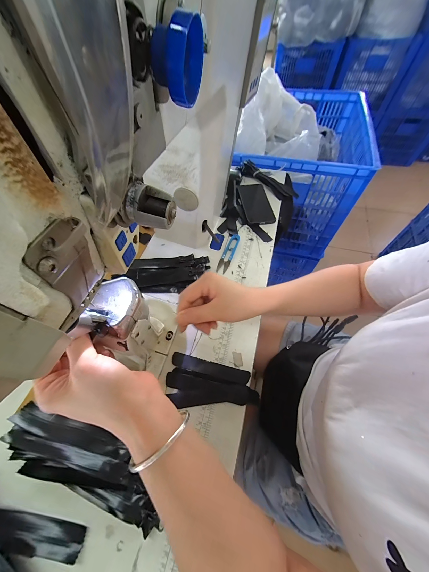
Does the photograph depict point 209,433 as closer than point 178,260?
Yes

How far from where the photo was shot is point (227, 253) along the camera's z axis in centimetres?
48.0

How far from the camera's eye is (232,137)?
411mm

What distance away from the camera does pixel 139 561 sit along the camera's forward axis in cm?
24.8

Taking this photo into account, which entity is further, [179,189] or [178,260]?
[178,260]

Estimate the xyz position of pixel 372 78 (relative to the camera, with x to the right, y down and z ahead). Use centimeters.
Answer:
(141.0, -184.6, 177.7)

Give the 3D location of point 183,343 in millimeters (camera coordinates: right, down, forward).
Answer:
(-58, 108, 374)

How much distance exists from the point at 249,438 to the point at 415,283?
423mm

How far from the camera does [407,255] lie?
0.852 feet

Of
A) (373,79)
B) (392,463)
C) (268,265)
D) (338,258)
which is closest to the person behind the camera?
(392,463)

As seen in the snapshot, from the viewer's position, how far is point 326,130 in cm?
103.7

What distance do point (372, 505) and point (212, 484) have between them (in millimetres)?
131

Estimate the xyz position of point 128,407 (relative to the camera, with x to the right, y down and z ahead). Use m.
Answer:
(-0.071, 0.100, 0.164)

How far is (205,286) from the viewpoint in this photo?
0.247 metres

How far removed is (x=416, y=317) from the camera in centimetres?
20.9

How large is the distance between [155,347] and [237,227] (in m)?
0.356

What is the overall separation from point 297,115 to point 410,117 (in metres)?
1.937

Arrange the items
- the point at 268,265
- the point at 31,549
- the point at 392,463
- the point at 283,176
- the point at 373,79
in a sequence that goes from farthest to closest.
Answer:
the point at 373,79 → the point at 283,176 → the point at 268,265 → the point at 31,549 → the point at 392,463

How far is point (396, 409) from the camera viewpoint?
199mm

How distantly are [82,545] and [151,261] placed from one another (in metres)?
0.429

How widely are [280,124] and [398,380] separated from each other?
1.021 meters

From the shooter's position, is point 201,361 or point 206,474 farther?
point 201,361
